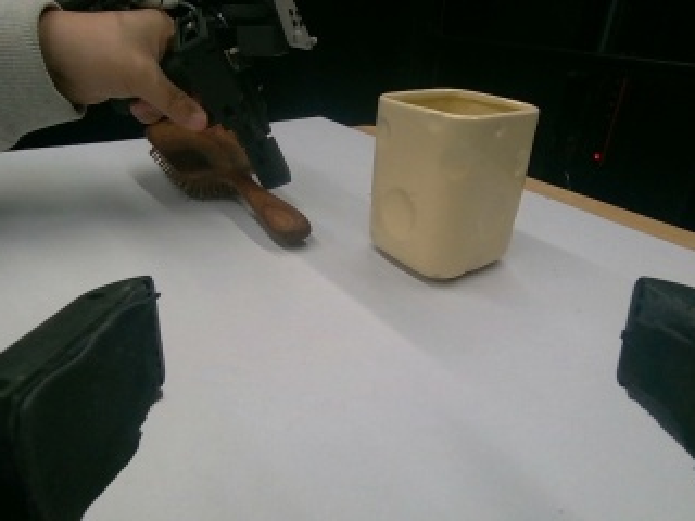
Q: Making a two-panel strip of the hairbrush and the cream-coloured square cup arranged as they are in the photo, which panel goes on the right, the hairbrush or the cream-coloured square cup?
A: the cream-coloured square cup
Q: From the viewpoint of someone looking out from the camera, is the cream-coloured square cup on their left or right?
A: right
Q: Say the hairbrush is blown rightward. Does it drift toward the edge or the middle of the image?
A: the middle
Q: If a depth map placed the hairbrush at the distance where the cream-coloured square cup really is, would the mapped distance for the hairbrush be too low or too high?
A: too low
